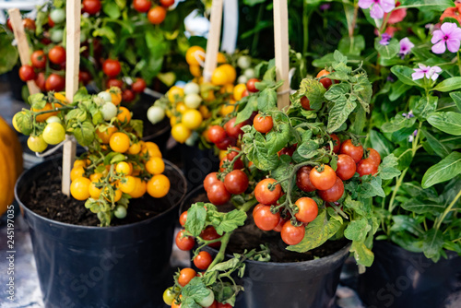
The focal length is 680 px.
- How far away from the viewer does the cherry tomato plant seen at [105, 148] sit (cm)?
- 83.2 cm.
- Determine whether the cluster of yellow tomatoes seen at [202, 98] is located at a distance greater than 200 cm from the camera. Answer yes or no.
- No.
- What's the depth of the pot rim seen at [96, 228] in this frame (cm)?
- 78.7 cm.
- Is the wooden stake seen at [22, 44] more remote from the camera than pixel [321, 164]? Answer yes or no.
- Yes.
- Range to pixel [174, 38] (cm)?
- 105.7 cm.
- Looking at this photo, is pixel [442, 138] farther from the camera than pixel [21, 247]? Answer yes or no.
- No.
